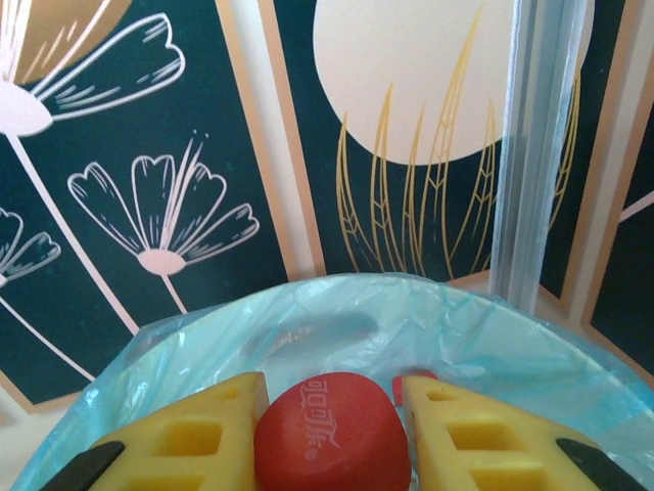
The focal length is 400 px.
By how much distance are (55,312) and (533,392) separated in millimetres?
417

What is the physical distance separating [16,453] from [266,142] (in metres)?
0.469

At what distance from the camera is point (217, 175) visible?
36.4 centimetres

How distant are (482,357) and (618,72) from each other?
0.268m

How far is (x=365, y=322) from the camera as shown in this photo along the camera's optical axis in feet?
0.795

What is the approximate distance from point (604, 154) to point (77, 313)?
51.7 cm

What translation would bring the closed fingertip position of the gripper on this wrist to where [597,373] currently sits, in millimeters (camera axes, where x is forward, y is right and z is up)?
(72, 110, -17)

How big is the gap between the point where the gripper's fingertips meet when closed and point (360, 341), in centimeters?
15.3

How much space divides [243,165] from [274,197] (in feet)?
0.143

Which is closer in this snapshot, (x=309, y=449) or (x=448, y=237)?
(x=309, y=449)

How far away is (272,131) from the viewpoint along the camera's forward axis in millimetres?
356

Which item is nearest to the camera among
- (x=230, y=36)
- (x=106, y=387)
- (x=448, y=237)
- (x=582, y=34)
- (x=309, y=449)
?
(x=309, y=449)

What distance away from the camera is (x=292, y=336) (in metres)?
0.243

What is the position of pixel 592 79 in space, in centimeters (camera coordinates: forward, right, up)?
(34.1, 22.7, 14.6)

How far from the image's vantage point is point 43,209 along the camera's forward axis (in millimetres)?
340

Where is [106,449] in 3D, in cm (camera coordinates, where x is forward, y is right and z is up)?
(6.1, -3.3, -3.0)

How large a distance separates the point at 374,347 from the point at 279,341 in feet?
0.188

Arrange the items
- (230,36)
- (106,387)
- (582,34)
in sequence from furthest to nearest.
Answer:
(582,34), (230,36), (106,387)

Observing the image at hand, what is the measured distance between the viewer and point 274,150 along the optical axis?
366 millimetres

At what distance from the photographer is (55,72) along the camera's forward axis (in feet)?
0.961

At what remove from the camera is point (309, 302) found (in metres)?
0.243

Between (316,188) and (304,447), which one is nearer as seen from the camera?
(304,447)

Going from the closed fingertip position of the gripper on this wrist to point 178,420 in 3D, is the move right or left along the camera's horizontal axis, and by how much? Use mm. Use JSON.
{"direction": "left", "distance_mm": 27}

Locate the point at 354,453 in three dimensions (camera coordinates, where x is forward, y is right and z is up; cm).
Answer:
(6.4, 0.4, -3.2)

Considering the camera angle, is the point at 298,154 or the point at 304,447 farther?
the point at 298,154

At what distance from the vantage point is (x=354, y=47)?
1.105ft

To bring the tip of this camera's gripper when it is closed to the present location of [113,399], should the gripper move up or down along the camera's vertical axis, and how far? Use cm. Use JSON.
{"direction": "down", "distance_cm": 3.7}
